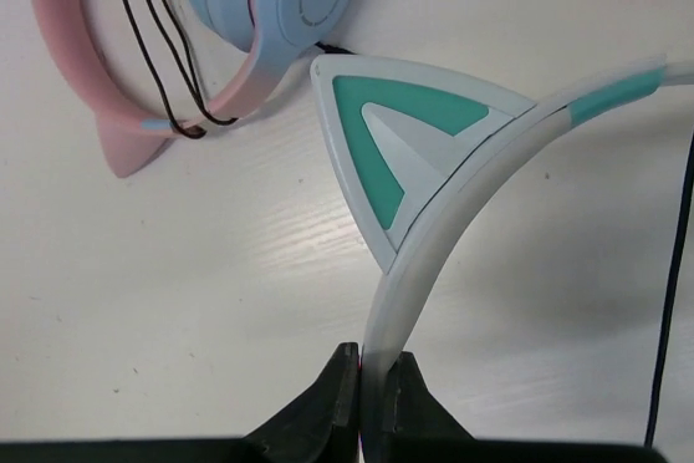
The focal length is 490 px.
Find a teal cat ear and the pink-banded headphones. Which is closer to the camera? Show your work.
Teal cat ear: pixel (402, 123), depth ~ 11.5 cm
Pink-banded headphones: pixel (275, 30), depth ~ 23.3 cm
Depths: 11.5 < 23.3
Closer: teal cat ear
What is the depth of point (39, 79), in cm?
32.6
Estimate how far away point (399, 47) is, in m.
0.275
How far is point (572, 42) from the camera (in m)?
0.256
